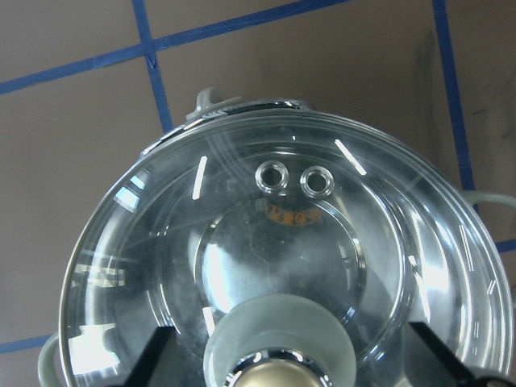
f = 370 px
Left of the end effector or right of it, where's the lid seen at column 199, row 251?
(a) right
(b) left
=> b
What forward distance along the gripper's axis separates the fingertips from the lid seen at column 199, row 251?
(a) 10.1 cm
(b) 5.0 cm
=> a
What's the image-vertical offset of the lid seen at column 199, row 251 from the gripper's line in the wrist camera, in cm?
=> up 0.9 cm
